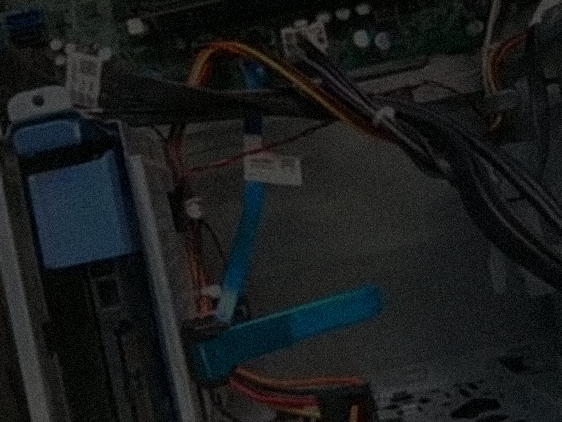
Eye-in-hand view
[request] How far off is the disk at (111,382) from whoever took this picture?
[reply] 20.0 cm.
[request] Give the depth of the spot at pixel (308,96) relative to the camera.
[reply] It's about 28.1 cm away.
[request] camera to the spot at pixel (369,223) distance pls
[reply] 35.2 cm.
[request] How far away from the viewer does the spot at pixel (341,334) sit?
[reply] 35.0 cm from the camera.
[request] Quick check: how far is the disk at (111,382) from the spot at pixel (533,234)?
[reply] About 13.4 cm.
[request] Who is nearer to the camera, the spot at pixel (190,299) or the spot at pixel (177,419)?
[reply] Should be the spot at pixel (177,419).
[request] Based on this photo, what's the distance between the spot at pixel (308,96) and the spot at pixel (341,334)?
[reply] I get 12.5 cm.
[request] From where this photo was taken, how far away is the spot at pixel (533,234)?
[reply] Estimated at 22.9 cm.
